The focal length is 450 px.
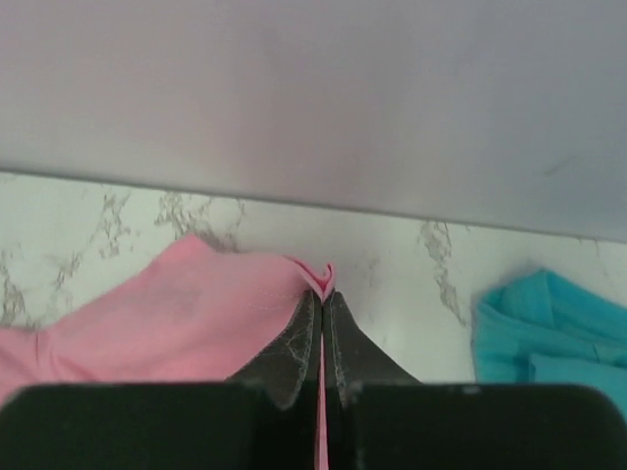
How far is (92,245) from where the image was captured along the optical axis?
279 mm

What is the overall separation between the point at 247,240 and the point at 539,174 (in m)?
0.171

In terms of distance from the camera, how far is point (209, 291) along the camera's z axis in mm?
262

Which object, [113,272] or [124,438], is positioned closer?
[124,438]

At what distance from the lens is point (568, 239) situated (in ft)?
0.933

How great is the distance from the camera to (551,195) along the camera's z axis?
23.7 cm

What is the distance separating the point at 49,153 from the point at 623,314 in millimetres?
360

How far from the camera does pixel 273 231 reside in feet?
0.931

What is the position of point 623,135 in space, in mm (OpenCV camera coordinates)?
(130, -42, 181)

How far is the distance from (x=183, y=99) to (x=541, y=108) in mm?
150

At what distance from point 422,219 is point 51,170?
241 mm

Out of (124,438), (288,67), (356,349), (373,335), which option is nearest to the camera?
(124,438)

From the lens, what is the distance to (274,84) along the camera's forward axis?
182 millimetres

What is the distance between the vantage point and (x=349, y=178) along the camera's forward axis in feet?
0.820

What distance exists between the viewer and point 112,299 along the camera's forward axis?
0.264 meters

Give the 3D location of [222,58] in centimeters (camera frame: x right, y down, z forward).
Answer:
(-3.5, -6.7, 17.1)

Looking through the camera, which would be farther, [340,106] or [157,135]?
[157,135]

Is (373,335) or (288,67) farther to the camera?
(373,335)

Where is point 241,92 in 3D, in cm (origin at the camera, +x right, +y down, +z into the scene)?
(-3.0, -6.0, 19.0)

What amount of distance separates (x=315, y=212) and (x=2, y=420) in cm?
25.8

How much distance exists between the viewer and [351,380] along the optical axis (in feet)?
0.252

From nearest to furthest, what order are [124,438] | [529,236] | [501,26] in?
1. [124,438]
2. [501,26]
3. [529,236]
